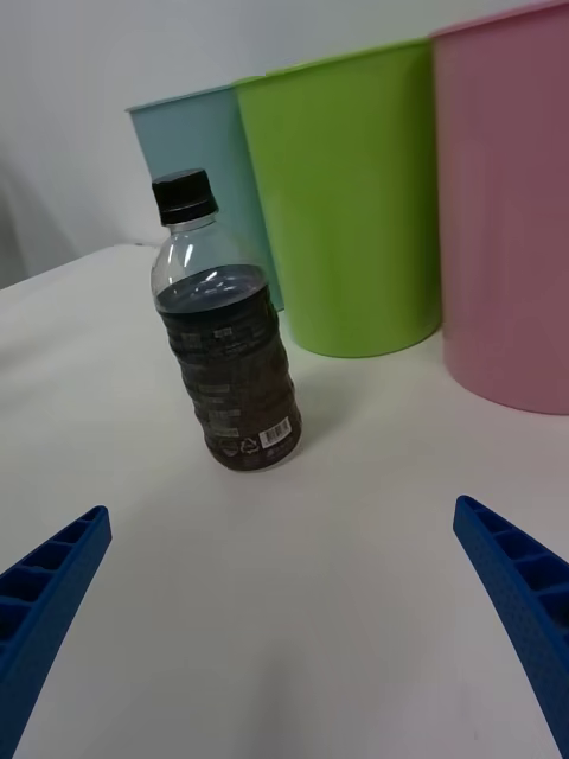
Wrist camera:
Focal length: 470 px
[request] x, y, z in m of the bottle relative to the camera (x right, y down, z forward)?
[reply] (-0.032, -0.035, 0.250)
